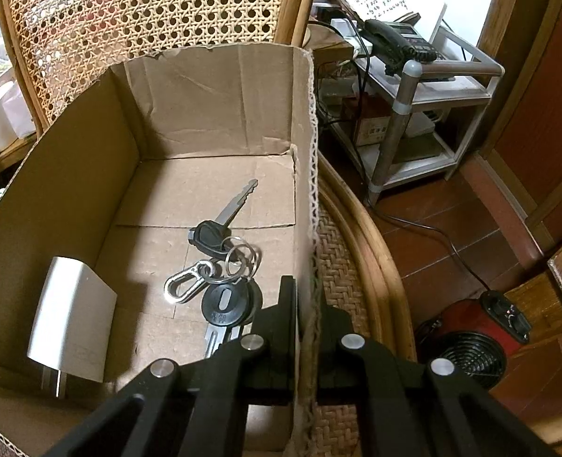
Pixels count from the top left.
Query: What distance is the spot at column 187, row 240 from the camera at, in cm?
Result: Maybe 20.0 cm.
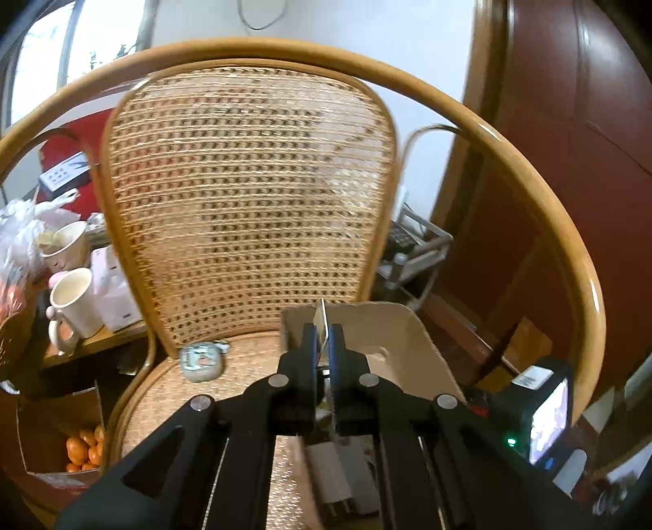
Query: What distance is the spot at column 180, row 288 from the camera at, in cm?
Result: Maybe 28.7 cm.
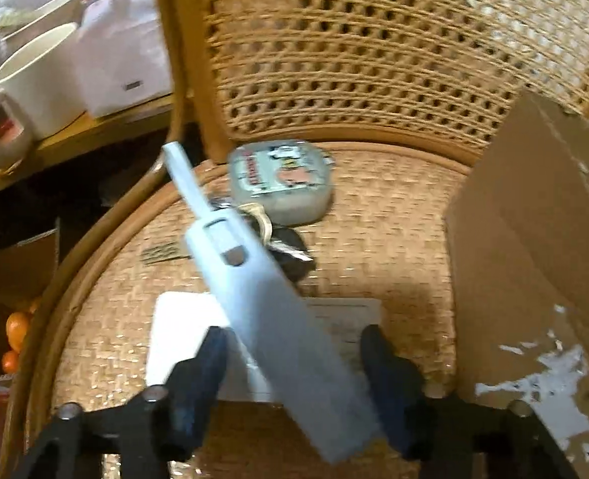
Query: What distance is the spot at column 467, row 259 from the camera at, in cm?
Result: Maybe 15.4 cm.
